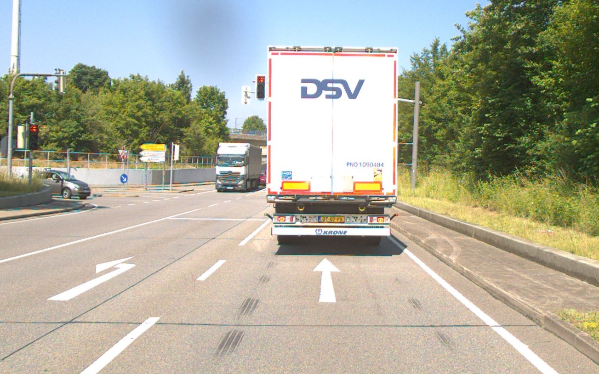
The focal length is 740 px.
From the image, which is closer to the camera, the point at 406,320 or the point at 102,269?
the point at 406,320

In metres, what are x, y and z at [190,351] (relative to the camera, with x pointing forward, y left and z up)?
(6.77, 0.98, -1.41)

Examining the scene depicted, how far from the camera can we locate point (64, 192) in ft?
138

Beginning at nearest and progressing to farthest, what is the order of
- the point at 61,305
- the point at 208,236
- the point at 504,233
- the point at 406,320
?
the point at 406,320 → the point at 61,305 → the point at 504,233 → the point at 208,236

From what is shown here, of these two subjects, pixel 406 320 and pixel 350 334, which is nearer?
pixel 350 334

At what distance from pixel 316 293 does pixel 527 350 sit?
12.8ft

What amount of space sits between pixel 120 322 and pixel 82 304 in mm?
1436

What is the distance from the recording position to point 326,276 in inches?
470

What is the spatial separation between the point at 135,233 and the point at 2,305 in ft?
37.2

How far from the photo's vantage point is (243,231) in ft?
70.4

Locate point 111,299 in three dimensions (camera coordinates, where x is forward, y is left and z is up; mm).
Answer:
(9587, 2376, -1364)

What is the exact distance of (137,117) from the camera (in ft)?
249

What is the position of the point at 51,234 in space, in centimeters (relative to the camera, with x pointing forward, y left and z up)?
(1986, 648, -118)

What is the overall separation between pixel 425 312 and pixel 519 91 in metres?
18.7

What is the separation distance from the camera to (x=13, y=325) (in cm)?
791

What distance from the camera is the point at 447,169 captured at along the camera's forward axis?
134 ft

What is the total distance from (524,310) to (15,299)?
6241 millimetres

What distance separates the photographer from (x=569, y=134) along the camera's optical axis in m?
21.5

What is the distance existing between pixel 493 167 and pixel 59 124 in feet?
167

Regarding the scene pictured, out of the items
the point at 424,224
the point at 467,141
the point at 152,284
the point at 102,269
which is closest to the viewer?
the point at 152,284

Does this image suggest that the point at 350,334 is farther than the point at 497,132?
No

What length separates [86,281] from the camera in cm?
1117

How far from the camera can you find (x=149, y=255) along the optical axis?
589 inches
